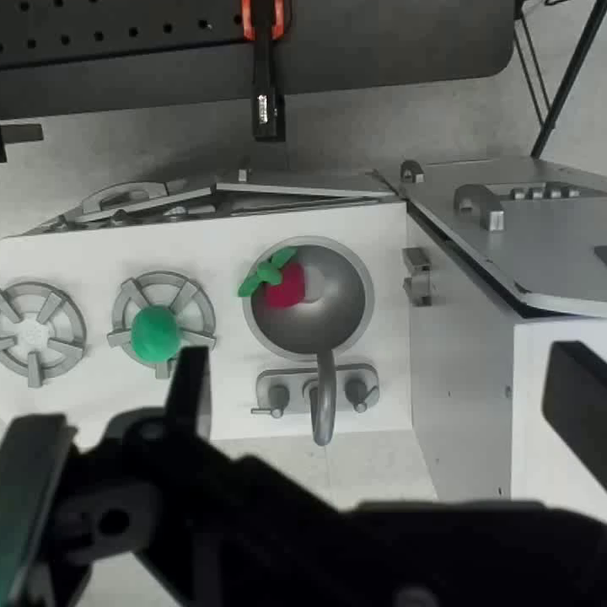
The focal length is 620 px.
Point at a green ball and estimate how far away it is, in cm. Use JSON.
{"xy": [156, 334], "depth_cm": 71.3}
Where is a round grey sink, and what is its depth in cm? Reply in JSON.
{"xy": [343, 324], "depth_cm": 77.4}
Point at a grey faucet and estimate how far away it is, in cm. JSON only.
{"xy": [324, 392], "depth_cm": 62.7}
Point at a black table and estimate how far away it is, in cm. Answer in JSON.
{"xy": [110, 83], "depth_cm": 54.5}
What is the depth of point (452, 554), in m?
0.087
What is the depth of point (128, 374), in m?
0.815
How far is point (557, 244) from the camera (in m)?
0.479
